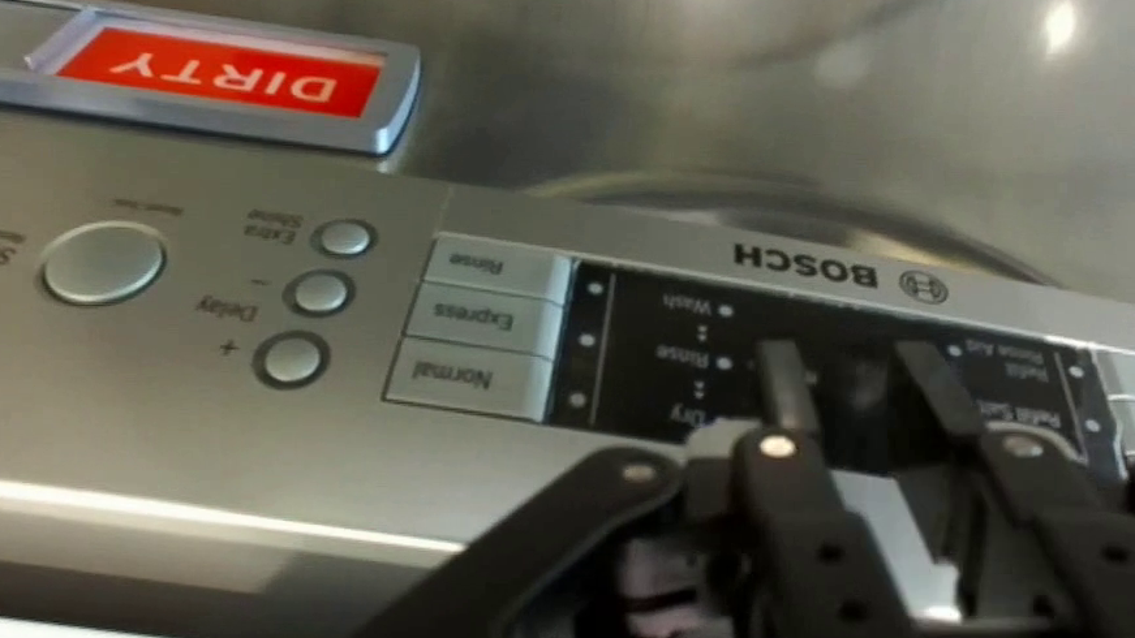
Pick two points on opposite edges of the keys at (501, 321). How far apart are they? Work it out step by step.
Physical span ≈ 2.8 cm
Edges: (413, 307), (556, 331)
Apparent span = √((556 − 413)² + (331 − 307)²) = 145 px
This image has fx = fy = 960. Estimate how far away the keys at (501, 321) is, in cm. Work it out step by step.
Distance = focal length × physical span / apparent span = 960 × 2.8 / 145 = 18.5 cm
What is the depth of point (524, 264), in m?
0.203
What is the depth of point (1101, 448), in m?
0.199
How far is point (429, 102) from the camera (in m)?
0.286
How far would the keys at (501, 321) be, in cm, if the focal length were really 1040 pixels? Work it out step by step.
Distance = focal length × physical span / apparent span = 1040 × 2.8 / 145 = 20.1 cm
